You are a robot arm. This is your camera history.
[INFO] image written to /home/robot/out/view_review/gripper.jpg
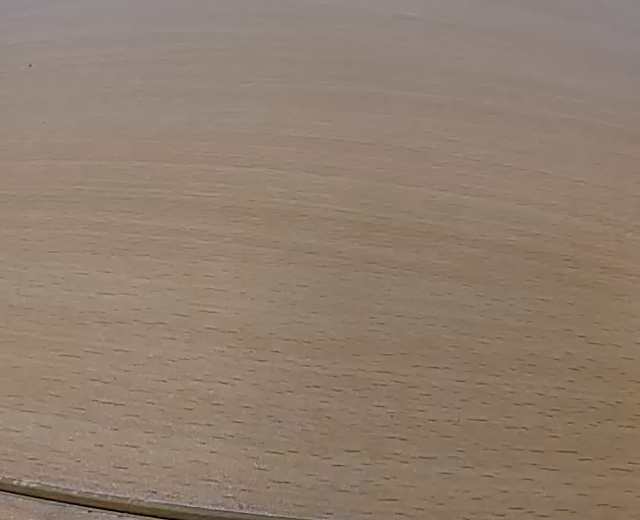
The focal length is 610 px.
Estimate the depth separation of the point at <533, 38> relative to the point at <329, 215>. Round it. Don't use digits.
Eleven centimetres
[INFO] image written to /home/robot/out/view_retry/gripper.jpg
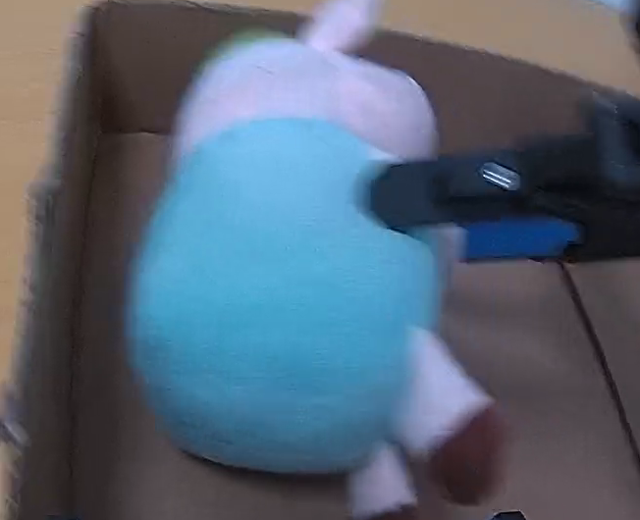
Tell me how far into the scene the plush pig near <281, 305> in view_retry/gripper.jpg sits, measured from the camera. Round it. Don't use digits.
Eighteen centimetres
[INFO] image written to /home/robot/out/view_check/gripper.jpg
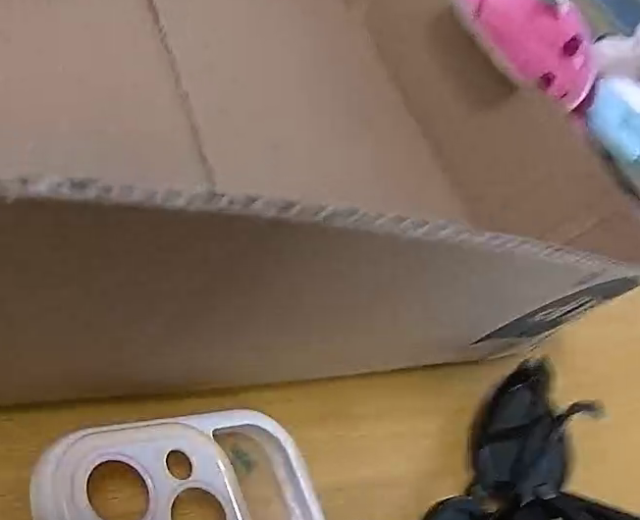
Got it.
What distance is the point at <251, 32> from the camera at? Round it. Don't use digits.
Thirty centimetres
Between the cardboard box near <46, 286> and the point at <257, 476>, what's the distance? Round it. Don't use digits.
Ten centimetres
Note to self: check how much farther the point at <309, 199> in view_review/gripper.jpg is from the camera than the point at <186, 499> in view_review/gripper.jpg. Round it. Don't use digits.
Six centimetres
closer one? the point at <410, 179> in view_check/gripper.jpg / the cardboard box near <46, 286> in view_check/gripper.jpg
The cardboard box near <46, 286> in view_check/gripper.jpg
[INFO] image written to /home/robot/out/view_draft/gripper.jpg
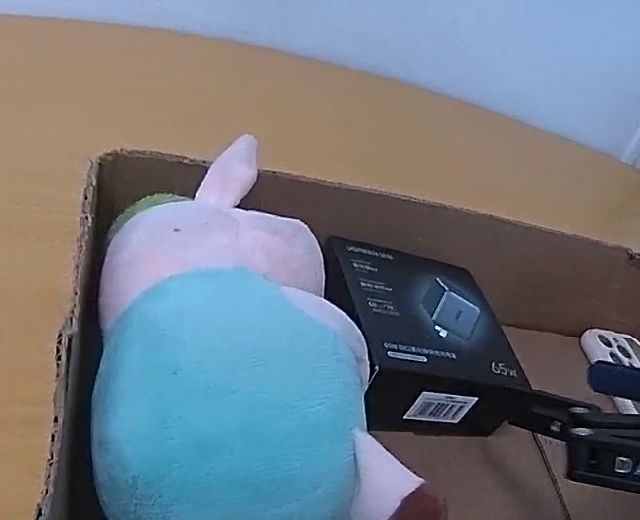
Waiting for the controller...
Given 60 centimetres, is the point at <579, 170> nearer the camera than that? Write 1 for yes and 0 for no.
0
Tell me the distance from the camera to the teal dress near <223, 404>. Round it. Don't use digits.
Sixteen centimetres
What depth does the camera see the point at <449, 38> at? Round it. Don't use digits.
Eighty-four centimetres
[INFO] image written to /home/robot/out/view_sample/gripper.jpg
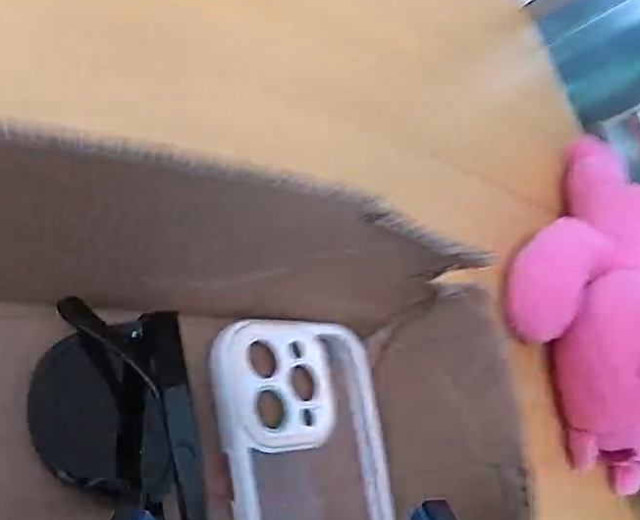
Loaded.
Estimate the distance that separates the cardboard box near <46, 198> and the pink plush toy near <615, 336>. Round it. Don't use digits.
Thirty-six centimetres
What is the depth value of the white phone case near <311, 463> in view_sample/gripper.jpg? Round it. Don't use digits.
Twenty-two centimetres
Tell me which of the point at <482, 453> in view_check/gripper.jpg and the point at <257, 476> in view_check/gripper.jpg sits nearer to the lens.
The point at <257, 476> in view_check/gripper.jpg
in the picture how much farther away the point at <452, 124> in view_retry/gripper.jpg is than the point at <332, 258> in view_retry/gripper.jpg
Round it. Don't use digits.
Eighteen centimetres
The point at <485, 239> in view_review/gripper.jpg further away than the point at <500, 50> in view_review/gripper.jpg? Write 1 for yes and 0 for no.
0
